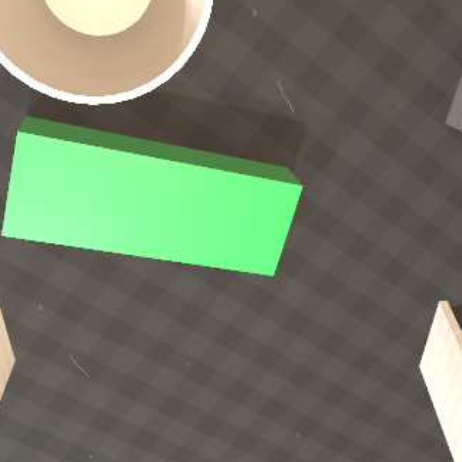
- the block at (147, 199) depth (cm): 29.8
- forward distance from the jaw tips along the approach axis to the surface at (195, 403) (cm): 17.1
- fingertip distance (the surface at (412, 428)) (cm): 40.6
